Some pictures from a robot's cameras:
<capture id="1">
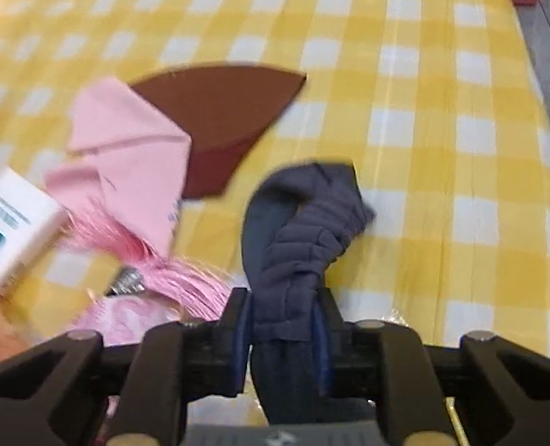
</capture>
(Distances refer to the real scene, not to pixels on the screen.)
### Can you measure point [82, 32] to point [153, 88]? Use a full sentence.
Point [82, 32] and point [153, 88] sit about 128 millimetres from each other.

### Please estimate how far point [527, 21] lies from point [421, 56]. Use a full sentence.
Between point [527, 21] and point [421, 56], the distance is 788 millimetres.

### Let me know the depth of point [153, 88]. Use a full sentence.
The z-distance from the camera to point [153, 88] is 339 millimetres.

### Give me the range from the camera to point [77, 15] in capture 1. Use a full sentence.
Point [77, 15] in capture 1 appears at a camera distance of 421 millimetres.

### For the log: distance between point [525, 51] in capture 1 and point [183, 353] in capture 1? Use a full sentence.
The estimated distance from point [183, 353] in capture 1 to point [525, 51] in capture 1 is 340 millimetres.

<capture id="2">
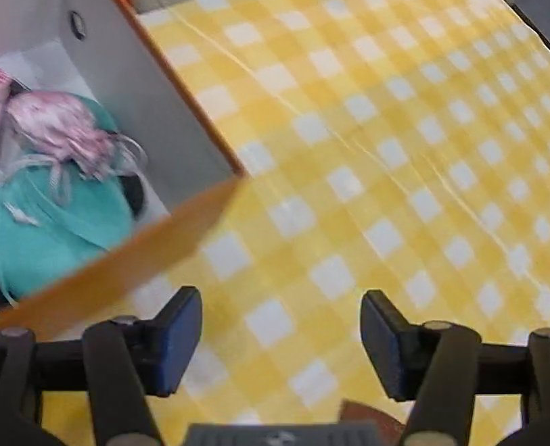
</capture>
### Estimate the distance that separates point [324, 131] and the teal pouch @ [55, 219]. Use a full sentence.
The actual distance between point [324, 131] and the teal pouch @ [55, 219] is close to 240 millimetres.

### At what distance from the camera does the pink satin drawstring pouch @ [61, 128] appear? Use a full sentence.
The range from the camera to the pink satin drawstring pouch @ [61, 128] is 280 millimetres.

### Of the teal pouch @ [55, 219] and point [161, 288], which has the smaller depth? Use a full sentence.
Of the teal pouch @ [55, 219] and point [161, 288], the camera is closer to the teal pouch @ [55, 219].

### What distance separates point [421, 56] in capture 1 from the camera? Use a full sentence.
Point [421, 56] in capture 1 lies at roughly 325 millimetres from the camera.

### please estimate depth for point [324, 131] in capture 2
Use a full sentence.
The distance between the lens and point [324, 131] in capture 2 is 428 millimetres.

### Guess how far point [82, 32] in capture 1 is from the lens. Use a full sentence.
From the lens, point [82, 32] in capture 1 is about 402 millimetres away.

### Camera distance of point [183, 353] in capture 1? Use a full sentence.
The photo places point [183, 353] in capture 1 at a depth of 87 millimetres.

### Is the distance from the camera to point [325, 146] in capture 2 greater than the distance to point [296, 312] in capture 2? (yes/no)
Yes

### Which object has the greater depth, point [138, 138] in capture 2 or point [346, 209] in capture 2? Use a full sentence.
Measured from the camera, the farther of point [138, 138] in capture 2 and point [346, 209] in capture 2 is point [346, 209] in capture 2.

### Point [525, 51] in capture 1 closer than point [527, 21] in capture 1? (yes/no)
Yes

